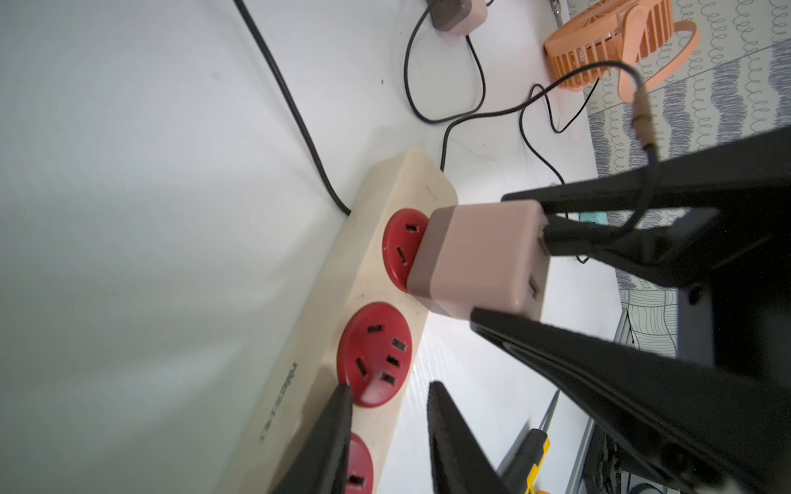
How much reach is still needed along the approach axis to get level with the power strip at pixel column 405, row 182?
Approximately 6.2 cm.
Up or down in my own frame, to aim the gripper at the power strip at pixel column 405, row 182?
Up.
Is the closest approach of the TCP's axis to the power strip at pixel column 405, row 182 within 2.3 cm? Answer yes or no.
no
